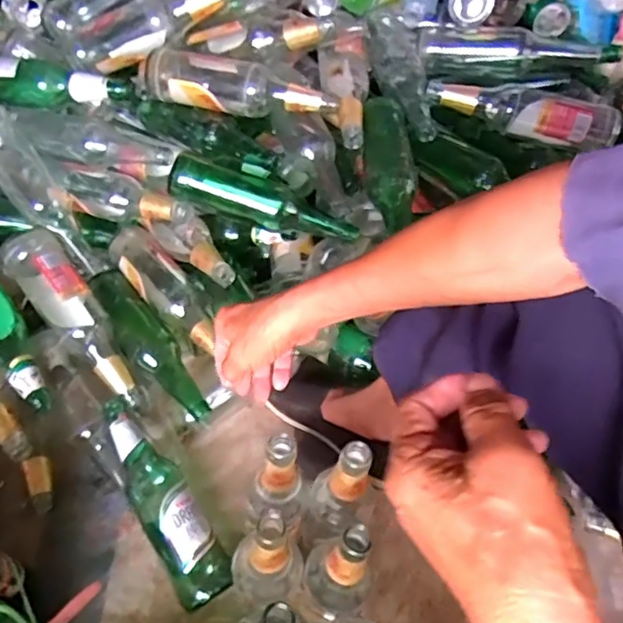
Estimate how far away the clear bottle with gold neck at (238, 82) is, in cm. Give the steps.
Edges: (138, 70), (338, 105)
True size ≈ 27.8 cm
Size in pixels = √((338 − 138)² + (105 − 70)²) = 203 px
Focal length ≈ 570 px
Distance = focal length × true size ÷ size in pixels = 570 × 27.8 ÷ 203 = 78.1 cm
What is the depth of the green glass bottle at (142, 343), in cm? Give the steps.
Edges: (90, 277), (208, 414)
True size ≈ 24.2 cm
Size in pixels = √((208 − 90)² + (414 − 277)²) = 181 px
Distance = focal length × true size ÷ size in pixels = 570 × 24.2 ÷ 181 = 76.2 cm
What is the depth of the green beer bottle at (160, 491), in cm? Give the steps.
Edges: (111, 399), (213, 598)
True size ≈ 26.6 cm
Size in pixels = √((213 − 111)² + (598 − 399)²) = 224 px
Distance = focal length × true size ÷ size in pixels = 570 × 26.6 ÷ 224 = 67.7 cm
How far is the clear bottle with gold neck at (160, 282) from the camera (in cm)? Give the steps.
Edges: (112, 240), (213, 353)
True size ≈ 21.8 cm
Size in pixels = √((213 − 112)² + (353 − 240)²) = 152 px
Distance = focal length × true size ÷ size in pixels = 570 × 21.8 ÷ 152 = 81.8 cm
